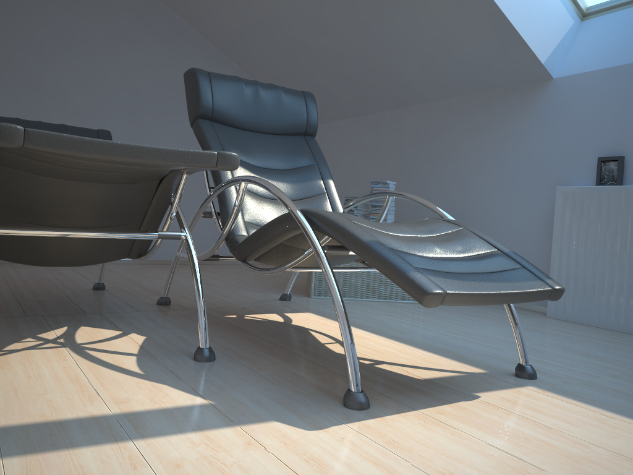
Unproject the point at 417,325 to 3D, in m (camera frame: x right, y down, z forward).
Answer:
(0.52, 0.45, 2.82)

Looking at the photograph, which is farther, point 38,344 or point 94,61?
point 94,61

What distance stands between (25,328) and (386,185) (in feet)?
7.65

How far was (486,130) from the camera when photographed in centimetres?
394

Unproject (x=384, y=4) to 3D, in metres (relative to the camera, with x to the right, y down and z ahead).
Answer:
(0.45, -1.54, 3.62)

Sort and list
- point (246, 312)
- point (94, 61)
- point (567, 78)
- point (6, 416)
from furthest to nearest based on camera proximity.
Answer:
point (94, 61)
point (567, 78)
point (246, 312)
point (6, 416)

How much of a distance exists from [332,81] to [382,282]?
211 centimetres

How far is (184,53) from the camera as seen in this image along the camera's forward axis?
16.8 feet

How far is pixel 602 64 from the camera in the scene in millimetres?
3265

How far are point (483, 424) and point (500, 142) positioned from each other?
2783 millimetres

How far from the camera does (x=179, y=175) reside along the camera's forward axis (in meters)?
1.98

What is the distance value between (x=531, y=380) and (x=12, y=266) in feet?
12.8

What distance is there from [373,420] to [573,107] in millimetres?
2739

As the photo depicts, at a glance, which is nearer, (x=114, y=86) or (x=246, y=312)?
(x=246, y=312)

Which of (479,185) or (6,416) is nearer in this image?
(6,416)

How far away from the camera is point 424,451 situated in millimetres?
1259

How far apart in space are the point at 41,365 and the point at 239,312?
124 cm

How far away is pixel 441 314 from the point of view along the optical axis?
3.21 meters

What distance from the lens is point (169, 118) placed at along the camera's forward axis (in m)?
5.08

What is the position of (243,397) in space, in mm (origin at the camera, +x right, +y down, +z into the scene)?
(-207, 452, 1546)

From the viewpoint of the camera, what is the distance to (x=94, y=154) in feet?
4.45

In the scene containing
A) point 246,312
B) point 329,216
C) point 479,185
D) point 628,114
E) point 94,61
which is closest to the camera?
point 329,216

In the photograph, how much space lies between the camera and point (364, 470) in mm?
1140
